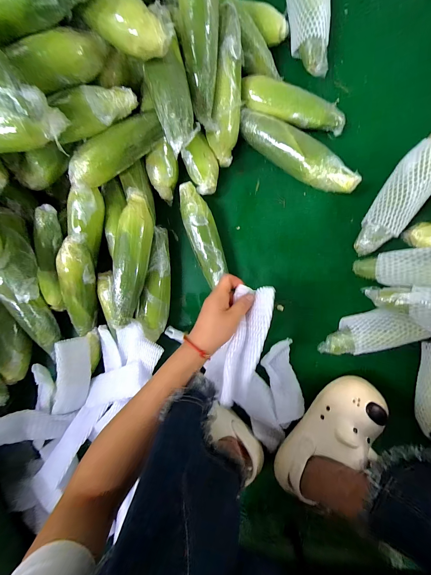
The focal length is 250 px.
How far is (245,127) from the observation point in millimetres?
487

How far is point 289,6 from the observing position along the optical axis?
49.0 cm

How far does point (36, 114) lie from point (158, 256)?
0.27 meters

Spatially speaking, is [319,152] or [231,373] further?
[319,152]

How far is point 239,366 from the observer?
0.37 m

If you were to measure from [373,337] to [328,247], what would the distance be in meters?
0.20

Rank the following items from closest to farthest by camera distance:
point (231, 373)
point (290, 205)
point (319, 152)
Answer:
point (231, 373) → point (319, 152) → point (290, 205)

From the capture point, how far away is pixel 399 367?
0.50m

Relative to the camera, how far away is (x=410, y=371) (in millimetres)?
493

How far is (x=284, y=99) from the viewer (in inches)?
18.66

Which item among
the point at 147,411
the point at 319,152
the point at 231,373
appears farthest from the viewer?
the point at 319,152

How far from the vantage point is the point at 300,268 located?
0.53m

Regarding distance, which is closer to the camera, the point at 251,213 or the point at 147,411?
the point at 147,411

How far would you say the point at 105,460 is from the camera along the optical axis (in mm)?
292

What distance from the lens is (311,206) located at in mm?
517

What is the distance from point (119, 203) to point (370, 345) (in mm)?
568

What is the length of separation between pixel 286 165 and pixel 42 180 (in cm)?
48.9

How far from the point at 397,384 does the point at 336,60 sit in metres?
0.69

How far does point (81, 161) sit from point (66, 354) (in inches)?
13.97

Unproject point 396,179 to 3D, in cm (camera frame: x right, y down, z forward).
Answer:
(33.1, -19.7, 45.1)

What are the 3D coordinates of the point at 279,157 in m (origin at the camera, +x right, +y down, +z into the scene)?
(0.125, -0.254, 0.484)

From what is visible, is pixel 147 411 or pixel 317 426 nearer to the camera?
pixel 147 411

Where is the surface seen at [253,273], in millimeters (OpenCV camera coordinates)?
(82, -30, 538)
